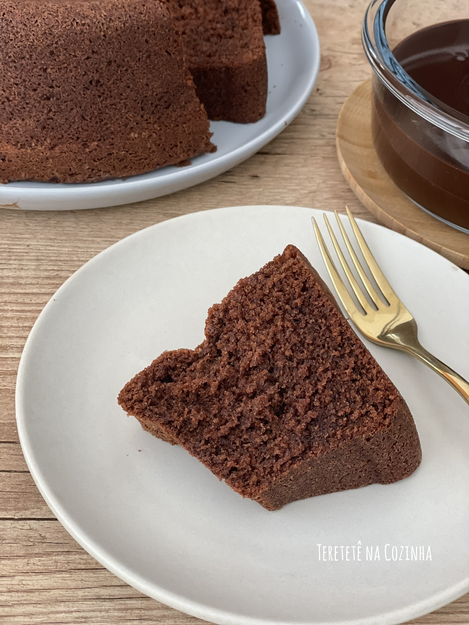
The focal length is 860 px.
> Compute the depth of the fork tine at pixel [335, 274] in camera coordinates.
It's about 0.340 m away.
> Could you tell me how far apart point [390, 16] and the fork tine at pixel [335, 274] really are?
Best guess: 0.126 m.
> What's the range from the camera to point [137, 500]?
Roughly 0.283 m.
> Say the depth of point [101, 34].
Roughly 0.351 m.
